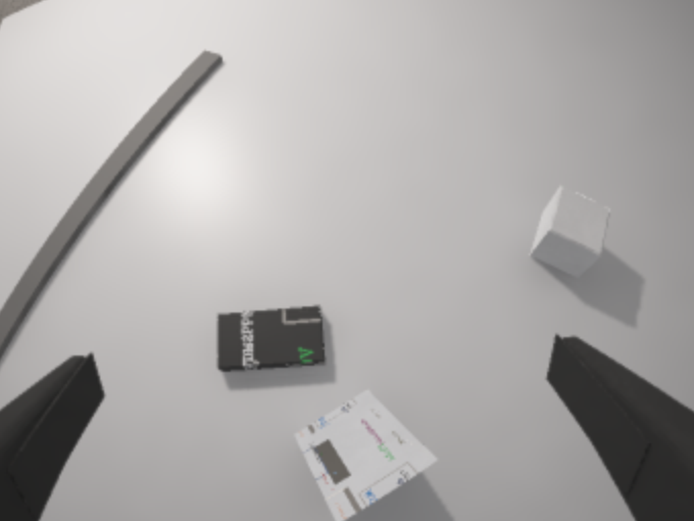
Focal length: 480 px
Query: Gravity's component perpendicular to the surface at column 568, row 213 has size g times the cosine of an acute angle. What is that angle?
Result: roughly 1°
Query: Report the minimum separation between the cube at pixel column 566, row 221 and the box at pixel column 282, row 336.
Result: roughly 12.6 centimetres
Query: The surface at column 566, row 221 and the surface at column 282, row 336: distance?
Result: roughly 16.4 centimetres
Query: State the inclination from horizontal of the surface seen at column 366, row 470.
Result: roughly 55°
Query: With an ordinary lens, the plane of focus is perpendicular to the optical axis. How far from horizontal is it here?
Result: roughly 24°
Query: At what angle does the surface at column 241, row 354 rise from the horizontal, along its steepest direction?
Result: roughly 1°
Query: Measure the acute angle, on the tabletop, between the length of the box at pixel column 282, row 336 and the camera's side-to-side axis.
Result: roughly 5°
